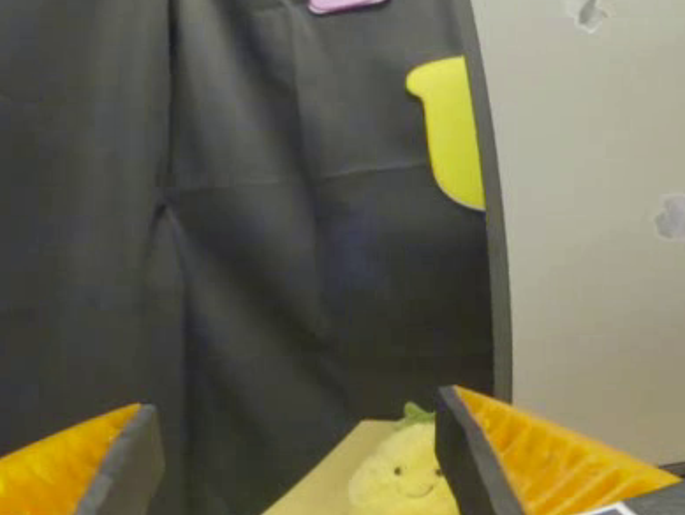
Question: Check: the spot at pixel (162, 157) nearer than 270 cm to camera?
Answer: Yes

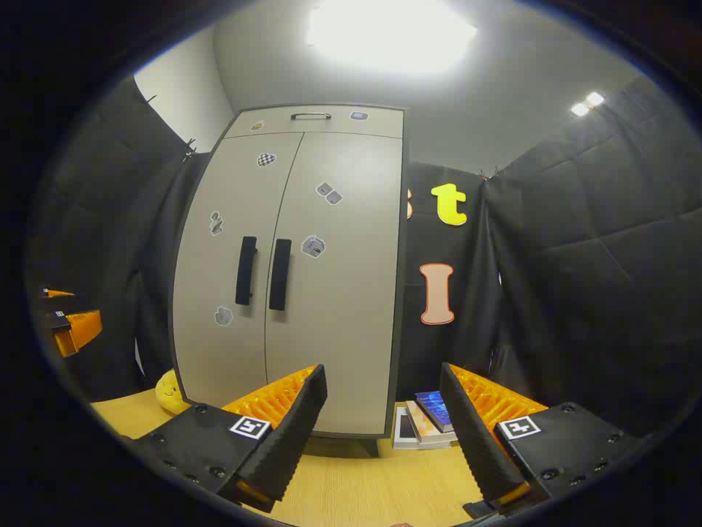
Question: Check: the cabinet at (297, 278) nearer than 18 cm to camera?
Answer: No

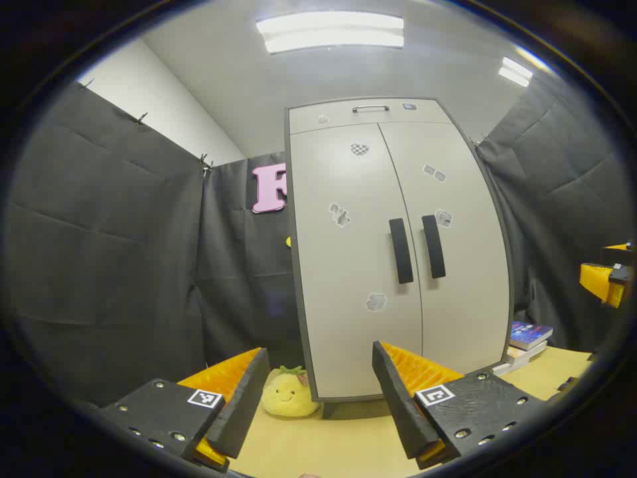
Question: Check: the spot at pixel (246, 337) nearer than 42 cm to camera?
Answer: No

